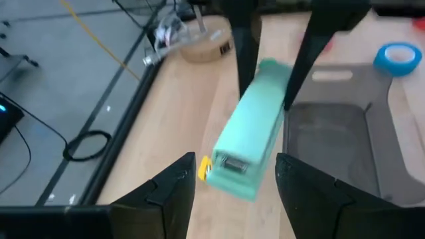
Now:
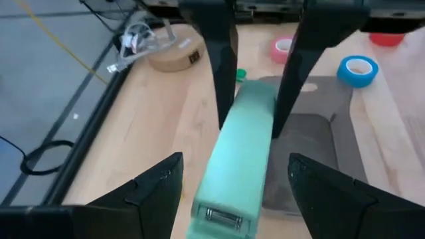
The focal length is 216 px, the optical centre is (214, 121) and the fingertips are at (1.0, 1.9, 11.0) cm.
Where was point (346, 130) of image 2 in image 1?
[383, 119]
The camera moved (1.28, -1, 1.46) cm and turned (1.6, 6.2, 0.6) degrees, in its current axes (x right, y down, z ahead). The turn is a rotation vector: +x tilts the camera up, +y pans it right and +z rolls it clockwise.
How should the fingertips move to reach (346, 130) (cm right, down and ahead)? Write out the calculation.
Match in image 1: (383, 119)
Lens distortion: small
Without the rotation = (383, 119) rotated by (-1.6, -6.2, -0.6) degrees = (348, 123)
Shift in y = 123 - 130 = -7 px, too small to triangulate
Depth by eye ≈ 30.5 cm
Right of the camera ≈ 18.9 cm
Down from the camera ≈ 1.2 cm
Offset = (right, down, depth) - fingertips = (18.9, 1.2, 30.5) - (1.0, 1.9, 11.0) = (17.9, -0.7, 19.5) cm
Would closing now pinch that exact spot? no
